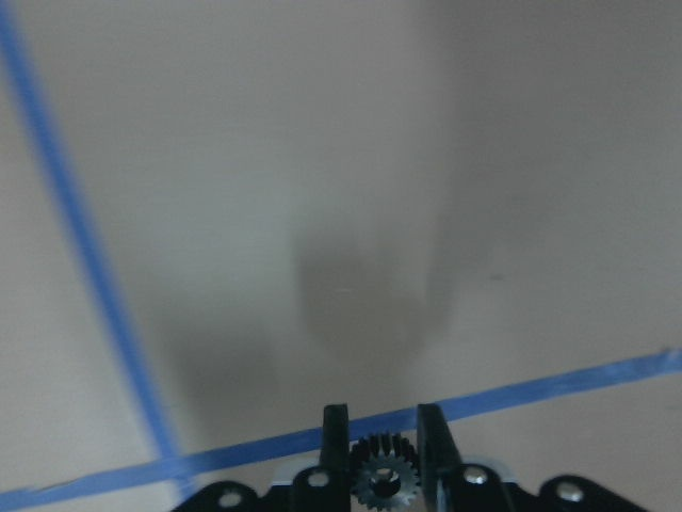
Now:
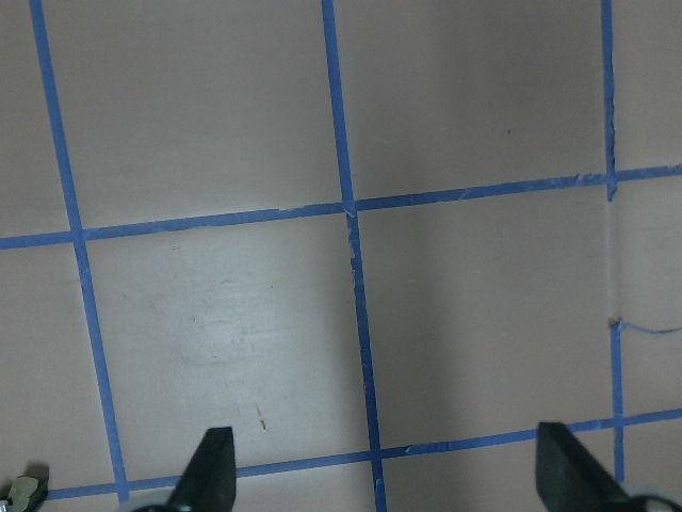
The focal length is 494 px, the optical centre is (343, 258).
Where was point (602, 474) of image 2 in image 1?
on the gripper
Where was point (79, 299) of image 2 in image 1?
out of view
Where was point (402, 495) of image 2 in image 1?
out of view
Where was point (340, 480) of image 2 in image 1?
out of view
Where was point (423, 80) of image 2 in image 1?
[437, 196]
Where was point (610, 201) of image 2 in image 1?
out of view
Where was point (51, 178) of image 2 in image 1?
out of view
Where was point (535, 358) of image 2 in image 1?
out of view
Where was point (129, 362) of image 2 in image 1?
out of view
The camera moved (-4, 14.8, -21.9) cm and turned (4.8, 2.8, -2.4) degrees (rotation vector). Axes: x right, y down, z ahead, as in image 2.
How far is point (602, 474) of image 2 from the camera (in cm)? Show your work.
Same point in image 1: it moves with the camera, so can't triangulate
Estimated depth ≈ 11.5 cm
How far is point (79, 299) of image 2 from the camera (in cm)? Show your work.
Same point in image 1: out of view, so can't triangulate
Estimated depth ≈ 43.9 cm
